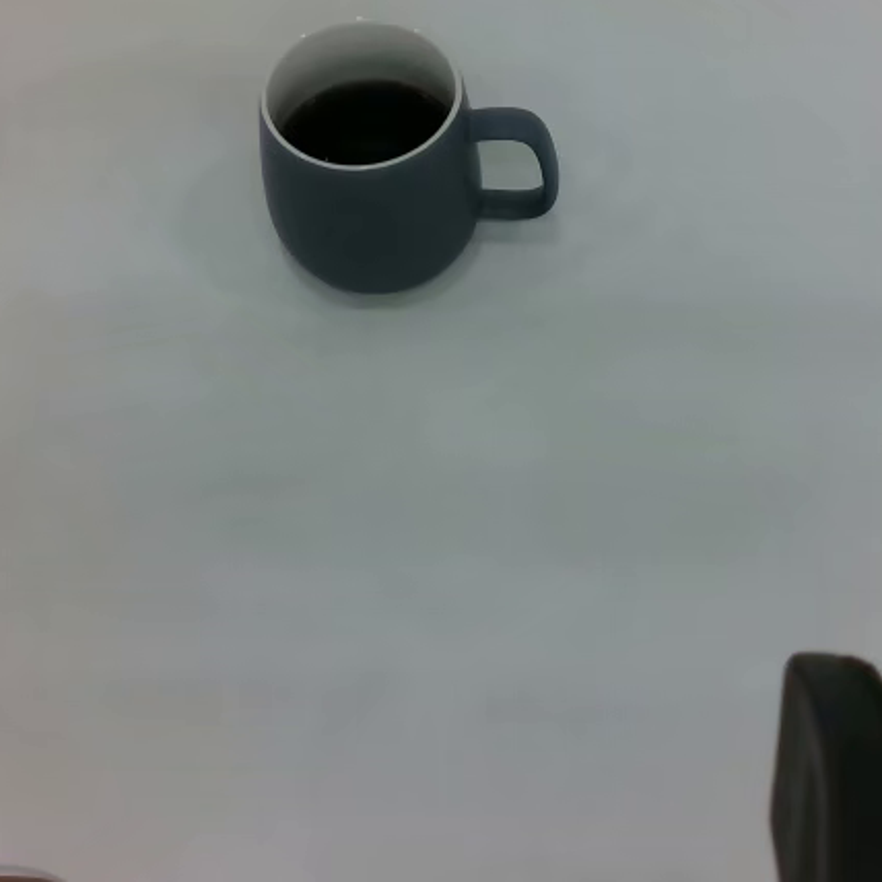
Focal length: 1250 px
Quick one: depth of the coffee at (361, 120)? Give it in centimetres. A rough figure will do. The depth of the coffee at (361, 120) is 57 centimetres.
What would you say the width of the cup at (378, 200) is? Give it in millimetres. The physical width of the cup at (378, 200) comes out to 101 millimetres.
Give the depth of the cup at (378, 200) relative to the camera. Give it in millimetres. Measured from the camera, the cup at (378, 200) is 511 millimetres away.
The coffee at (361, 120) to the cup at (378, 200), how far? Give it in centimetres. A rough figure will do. The distance of the coffee at (361, 120) from the cup at (378, 200) is about 7 centimetres.
